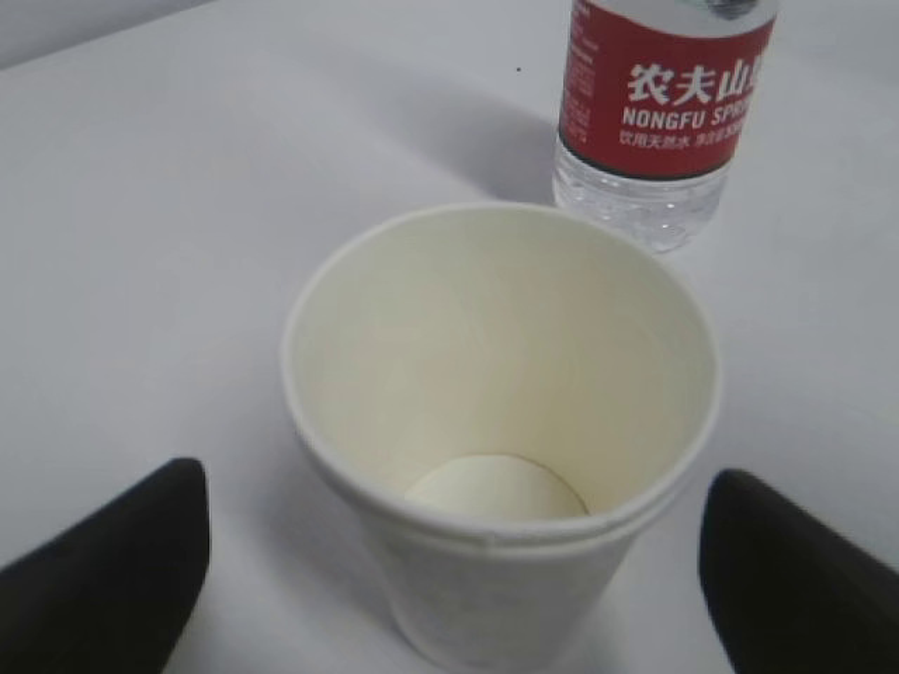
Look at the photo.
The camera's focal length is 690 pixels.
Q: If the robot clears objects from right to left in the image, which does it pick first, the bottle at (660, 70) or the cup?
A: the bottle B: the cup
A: A
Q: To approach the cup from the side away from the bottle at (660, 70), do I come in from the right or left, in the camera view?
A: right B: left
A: B
